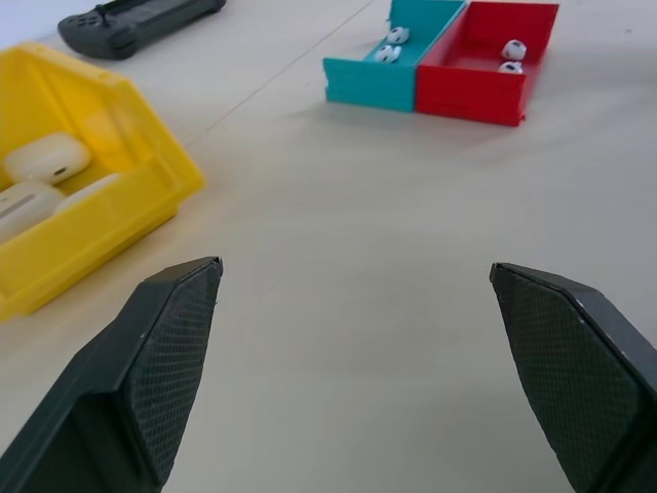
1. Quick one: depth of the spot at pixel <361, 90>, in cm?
~34.1 cm
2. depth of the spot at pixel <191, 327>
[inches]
~3.1 in
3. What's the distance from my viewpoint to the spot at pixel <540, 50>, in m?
~0.367 m
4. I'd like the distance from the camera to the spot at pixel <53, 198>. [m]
~0.277 m
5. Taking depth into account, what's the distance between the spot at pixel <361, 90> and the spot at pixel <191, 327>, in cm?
~30.5 cm
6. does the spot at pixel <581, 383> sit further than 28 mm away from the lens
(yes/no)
Yes
